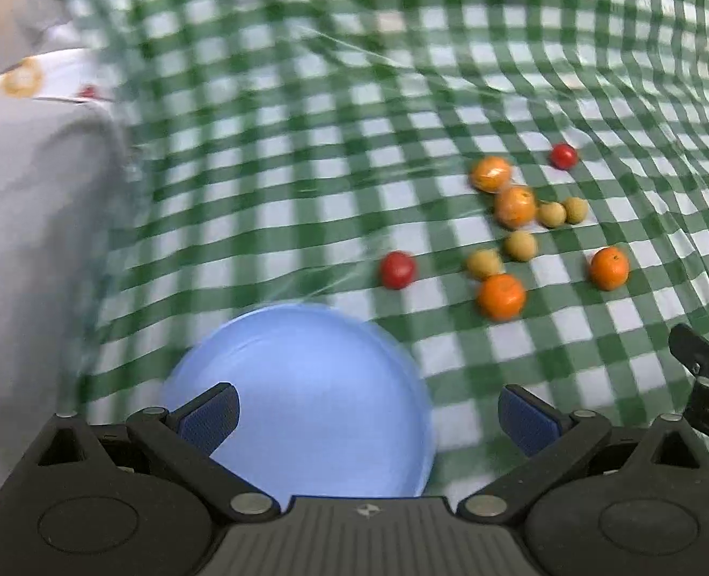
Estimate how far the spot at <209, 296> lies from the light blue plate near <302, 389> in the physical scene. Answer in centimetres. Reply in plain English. The distance separating the light blue plate near <302, 389> and the spot at <209, 296> is roughly 11.8 centimetres.
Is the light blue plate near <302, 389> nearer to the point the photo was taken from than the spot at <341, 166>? yes
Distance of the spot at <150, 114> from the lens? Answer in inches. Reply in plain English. Along the camera's viewing axis, the spot at <150, 114> is 16.0 inches out.
